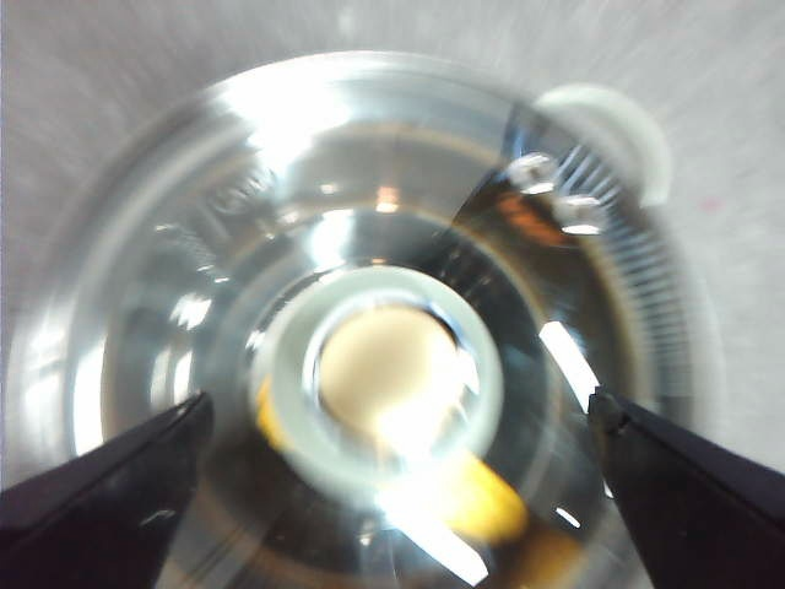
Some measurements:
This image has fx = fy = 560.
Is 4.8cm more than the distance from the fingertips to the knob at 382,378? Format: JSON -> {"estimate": true}
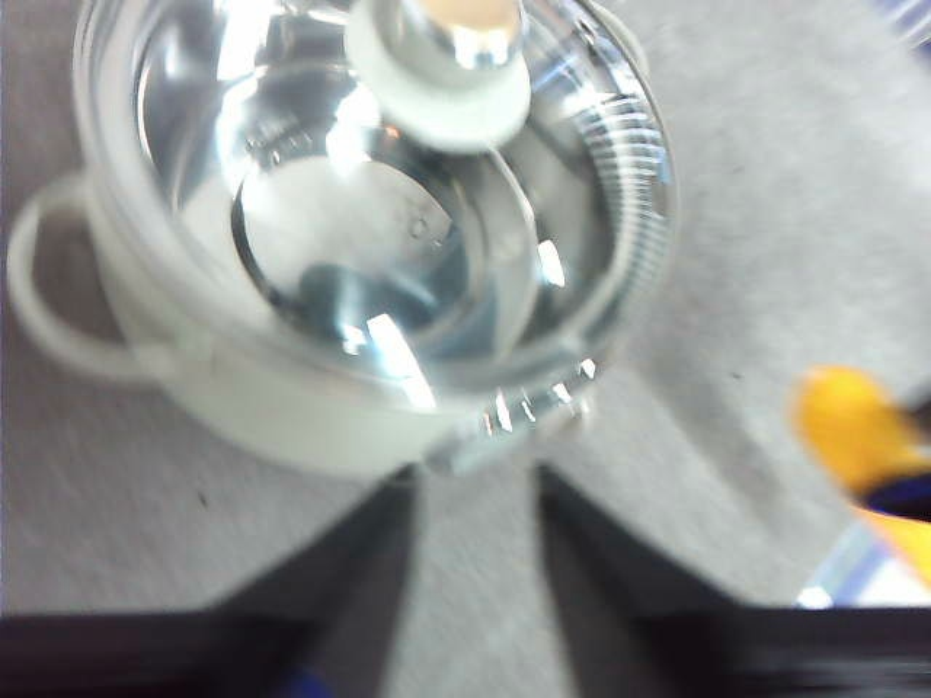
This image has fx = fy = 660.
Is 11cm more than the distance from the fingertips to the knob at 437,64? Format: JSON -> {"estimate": false}
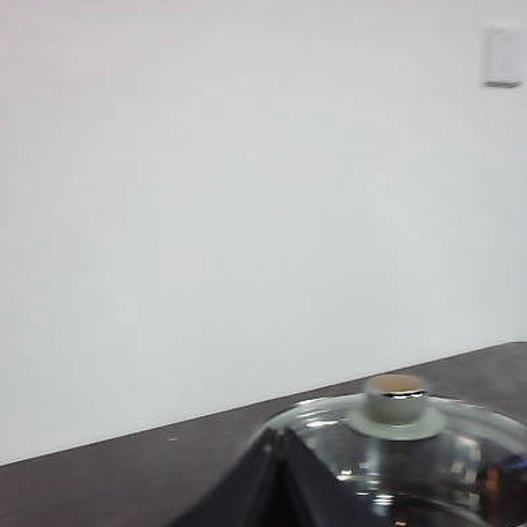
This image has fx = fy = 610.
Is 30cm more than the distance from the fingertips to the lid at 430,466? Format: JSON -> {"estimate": false}
